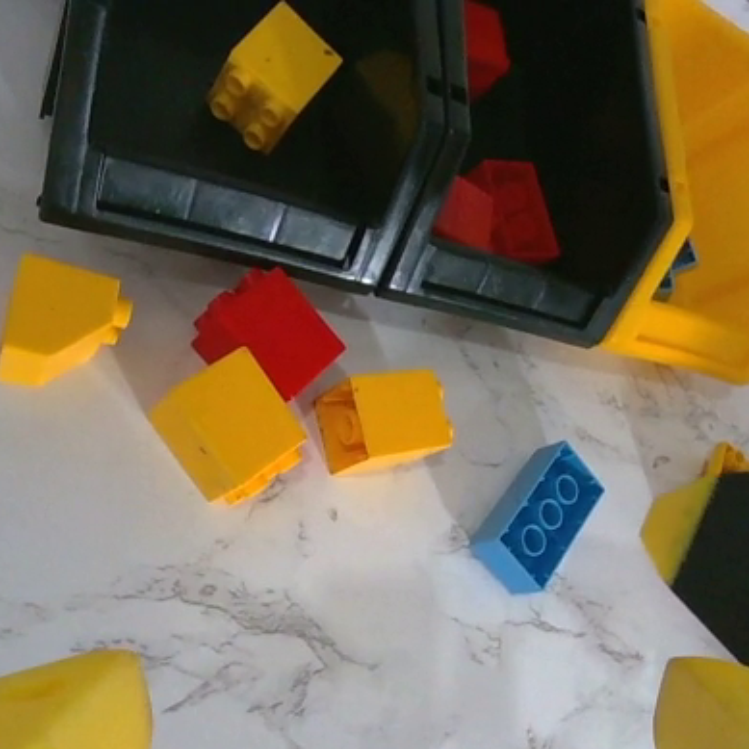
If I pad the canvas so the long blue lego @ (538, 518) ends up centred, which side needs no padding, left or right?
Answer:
left
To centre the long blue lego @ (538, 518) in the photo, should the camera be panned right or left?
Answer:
right
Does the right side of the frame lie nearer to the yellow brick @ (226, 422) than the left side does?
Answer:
no
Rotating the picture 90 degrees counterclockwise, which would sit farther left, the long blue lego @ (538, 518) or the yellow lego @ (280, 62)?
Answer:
the yellow lego
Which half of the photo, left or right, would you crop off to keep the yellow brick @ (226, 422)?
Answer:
right
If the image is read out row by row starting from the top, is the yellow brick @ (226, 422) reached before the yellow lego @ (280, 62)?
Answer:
no
